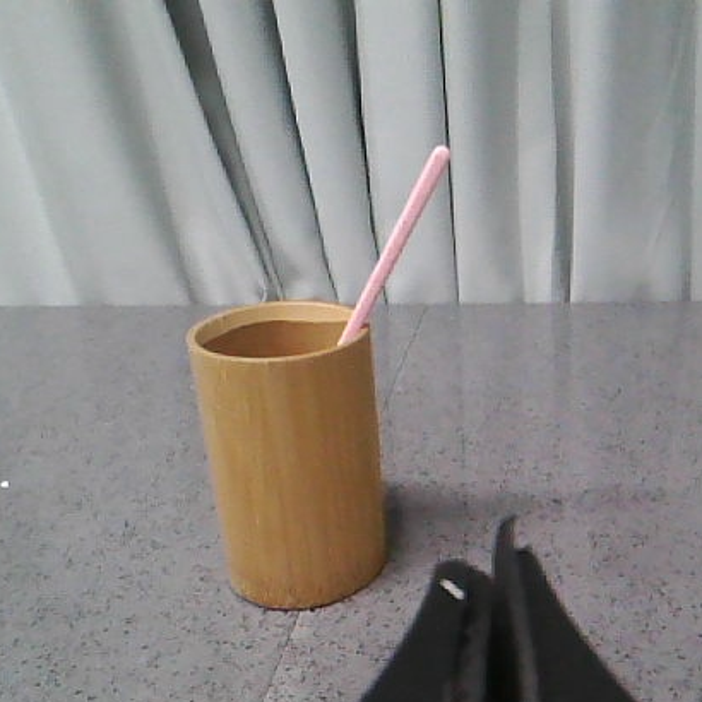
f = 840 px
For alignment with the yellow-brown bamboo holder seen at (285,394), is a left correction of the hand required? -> yep
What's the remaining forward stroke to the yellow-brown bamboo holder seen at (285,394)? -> Projected onto the approach axis, the distance from the fingertips to the yellow-brown bamboo holder seen at (285,394) comes to 23.6 cm.
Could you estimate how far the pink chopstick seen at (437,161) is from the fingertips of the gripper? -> From the fingertips, the distance to the pink chopstick seen at (437,161) comes to 27.9 cm.
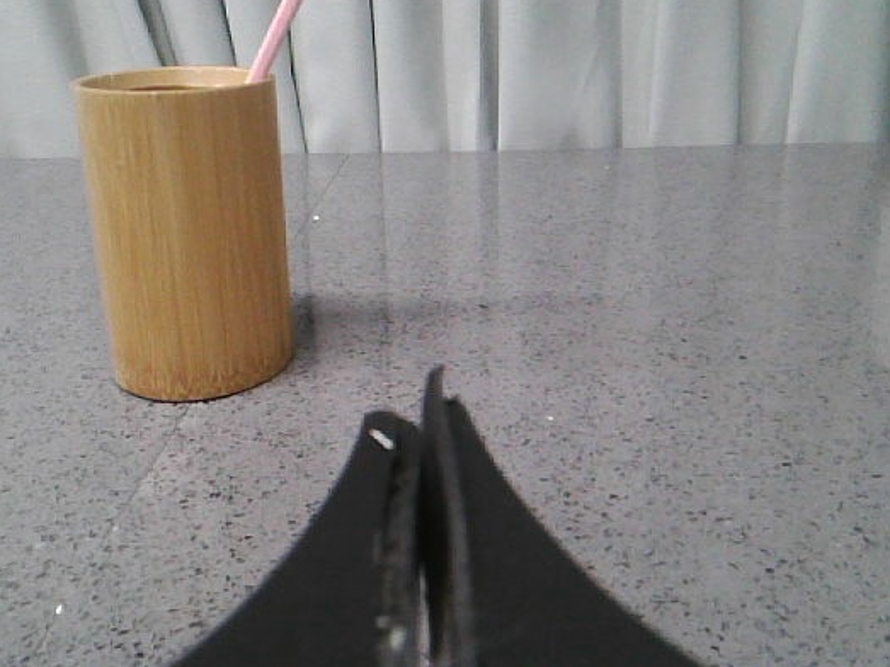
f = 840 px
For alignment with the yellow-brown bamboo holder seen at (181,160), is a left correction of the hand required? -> yep
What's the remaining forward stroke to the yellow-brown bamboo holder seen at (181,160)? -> Projected onto the approach axis, the distance from the fingertips to the yellow-brown bamboo holder seen at (181,160) comes to 21.4 cm.
